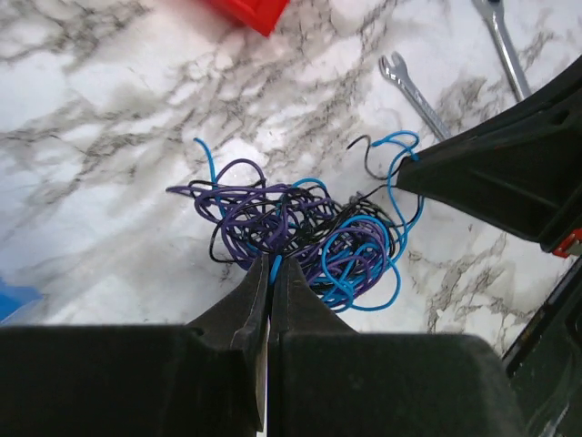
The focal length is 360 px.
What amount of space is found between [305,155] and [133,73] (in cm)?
12.6

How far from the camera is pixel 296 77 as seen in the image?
270 millimetres

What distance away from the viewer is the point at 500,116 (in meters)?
0.187

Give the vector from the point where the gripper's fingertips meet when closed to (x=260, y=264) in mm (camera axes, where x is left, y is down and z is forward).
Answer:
(6, -4, -19)

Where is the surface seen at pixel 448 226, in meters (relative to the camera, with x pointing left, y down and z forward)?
(-0.134, 0.003, 0.305)

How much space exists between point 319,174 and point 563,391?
0.308 metres

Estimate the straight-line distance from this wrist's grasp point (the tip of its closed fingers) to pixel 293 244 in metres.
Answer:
0.016

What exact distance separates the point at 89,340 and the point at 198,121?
22.3 centimetres

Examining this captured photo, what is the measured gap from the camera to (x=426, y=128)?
0.312 m

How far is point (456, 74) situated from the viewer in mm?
335

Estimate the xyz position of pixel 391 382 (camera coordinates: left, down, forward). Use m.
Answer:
(-0.009, 0.014, 0.031)

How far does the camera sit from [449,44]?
0.338 metres

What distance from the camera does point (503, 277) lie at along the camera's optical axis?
1.053ft

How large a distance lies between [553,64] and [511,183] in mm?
322

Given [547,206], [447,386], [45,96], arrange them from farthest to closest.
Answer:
[45,96] → [547,206] → [447,386]

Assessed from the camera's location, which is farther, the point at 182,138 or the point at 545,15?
the point at 545,15

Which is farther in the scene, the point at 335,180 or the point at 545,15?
the point at 545,15

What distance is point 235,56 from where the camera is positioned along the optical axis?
0.832ft

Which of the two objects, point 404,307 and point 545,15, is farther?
point 545,15

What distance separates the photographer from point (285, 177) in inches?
10.04

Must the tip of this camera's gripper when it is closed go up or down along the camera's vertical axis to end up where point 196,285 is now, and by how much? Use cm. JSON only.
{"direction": "down", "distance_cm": 2.0}

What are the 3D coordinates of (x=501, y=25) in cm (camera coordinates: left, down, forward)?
(-21.3, -20.1, 36.0)

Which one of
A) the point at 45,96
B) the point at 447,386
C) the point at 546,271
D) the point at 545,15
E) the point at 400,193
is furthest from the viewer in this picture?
the point at 545,15

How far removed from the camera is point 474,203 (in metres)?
0.200

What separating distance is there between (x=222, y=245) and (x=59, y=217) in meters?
0.094

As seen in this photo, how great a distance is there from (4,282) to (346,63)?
0.274 meters

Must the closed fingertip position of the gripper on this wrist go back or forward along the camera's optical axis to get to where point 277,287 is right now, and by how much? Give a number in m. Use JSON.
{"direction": "back", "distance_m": 0.041}
